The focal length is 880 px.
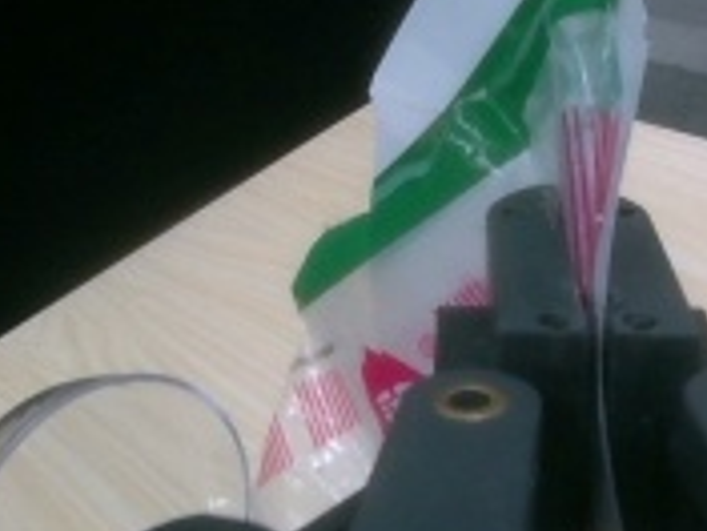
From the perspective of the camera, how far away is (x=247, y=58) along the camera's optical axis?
28.97 inches

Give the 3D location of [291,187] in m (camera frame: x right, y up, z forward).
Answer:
(-0.041, 0.054, 0.609)

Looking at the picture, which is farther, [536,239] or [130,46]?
[130,46]

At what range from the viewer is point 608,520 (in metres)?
0.08

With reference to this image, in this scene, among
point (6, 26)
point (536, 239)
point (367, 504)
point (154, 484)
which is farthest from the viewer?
point (6, 26)

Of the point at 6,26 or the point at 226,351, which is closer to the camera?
the point at 226,351

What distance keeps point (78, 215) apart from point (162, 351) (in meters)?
0.23

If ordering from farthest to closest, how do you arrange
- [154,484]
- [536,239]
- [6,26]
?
[6,26] > [154,484] > [536,239]

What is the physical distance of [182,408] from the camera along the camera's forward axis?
1.545 ft

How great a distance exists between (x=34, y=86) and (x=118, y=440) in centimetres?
29.9

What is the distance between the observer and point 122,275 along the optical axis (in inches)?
22.85

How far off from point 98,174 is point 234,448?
1.100 feet

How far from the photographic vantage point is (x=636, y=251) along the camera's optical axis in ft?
0.30

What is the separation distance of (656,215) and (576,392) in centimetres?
43.2

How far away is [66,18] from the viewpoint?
2.098ft

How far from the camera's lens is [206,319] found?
0.52 metres

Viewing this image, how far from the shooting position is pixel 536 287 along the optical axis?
0.09 m

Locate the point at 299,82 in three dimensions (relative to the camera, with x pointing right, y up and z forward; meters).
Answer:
(-0.046, 0.162, 0.774)

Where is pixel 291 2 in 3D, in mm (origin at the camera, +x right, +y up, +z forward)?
(-51, 224, 742)

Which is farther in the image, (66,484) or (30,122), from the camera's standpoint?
(30,122)

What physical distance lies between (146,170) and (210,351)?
10.49 inches

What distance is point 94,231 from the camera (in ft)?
2.33

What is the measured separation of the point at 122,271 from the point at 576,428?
20.88 inches
